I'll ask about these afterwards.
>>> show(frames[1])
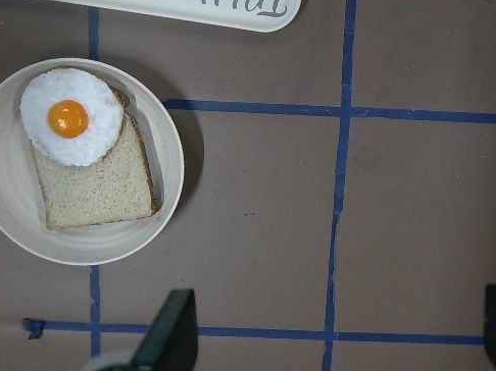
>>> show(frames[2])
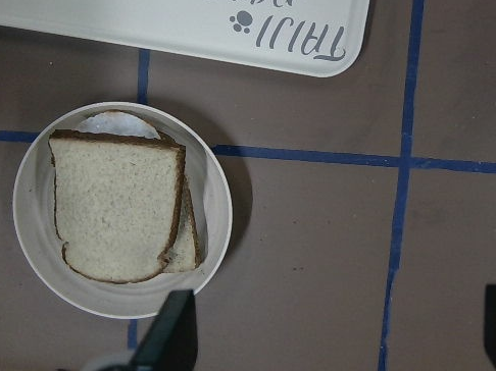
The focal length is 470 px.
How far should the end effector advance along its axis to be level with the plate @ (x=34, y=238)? ~0.269 metres
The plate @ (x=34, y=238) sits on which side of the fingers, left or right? left
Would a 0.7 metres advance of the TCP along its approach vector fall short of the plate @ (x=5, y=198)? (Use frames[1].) no
